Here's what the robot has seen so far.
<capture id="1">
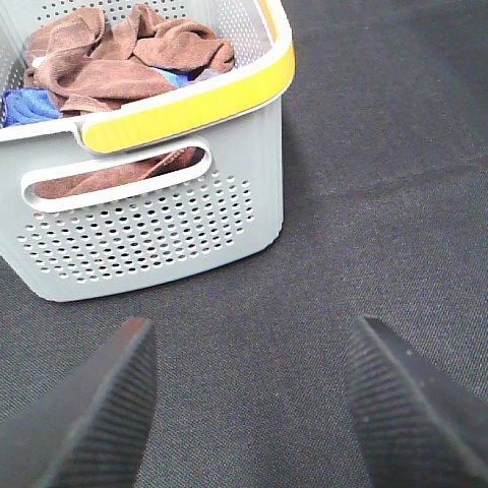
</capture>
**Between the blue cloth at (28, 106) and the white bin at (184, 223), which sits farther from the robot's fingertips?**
the blue cloth

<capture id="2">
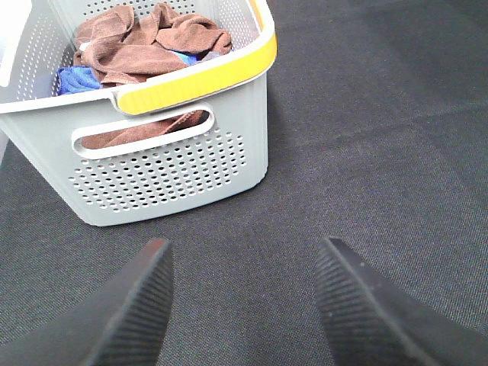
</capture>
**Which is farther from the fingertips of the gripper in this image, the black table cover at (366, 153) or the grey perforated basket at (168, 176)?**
the black table cover

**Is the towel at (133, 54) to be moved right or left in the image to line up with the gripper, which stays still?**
right

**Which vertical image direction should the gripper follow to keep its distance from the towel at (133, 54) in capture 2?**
down

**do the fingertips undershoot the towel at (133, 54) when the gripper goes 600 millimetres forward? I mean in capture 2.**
nope

